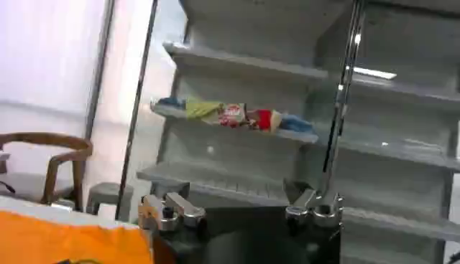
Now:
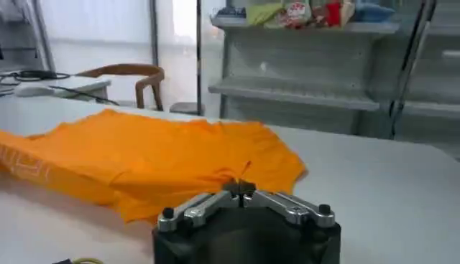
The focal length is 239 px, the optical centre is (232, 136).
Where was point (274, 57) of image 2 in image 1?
[212, 148]
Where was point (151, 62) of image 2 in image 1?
[82, 135]
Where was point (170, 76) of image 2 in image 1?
[101, 152]
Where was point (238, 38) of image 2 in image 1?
[177, 126]
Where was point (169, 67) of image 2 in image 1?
[103, 142]
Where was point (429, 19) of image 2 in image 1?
[340, 135]
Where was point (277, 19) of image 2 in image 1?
[214, 115]
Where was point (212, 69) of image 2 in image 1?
[144, 153]
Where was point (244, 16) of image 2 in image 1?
[183, 108]
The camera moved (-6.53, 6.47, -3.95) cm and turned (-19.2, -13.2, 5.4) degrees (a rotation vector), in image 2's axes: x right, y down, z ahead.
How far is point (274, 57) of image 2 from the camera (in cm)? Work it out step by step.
In image 1: (212, 148)
Lens distortion: small
Without the rotation = (212, 148) rotated by (19.2, 13.2, -5.4) degrees = (265, 65)
Parallax in x = 265 - 274 = -9 px, too small to triangulate
Estimated depth ≈ 155.6 cm
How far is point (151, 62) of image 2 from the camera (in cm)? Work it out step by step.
In image 1: (82, 135)
Lens distortion: small
Without the rotation = (82, 135) rotated by (19.2, 13.2, -5.4) degrees = (142, 67)
Parallax in x = 142 - 151 = -9 px, too small to triangulate
Estimated depth ≈ 208.6 cm
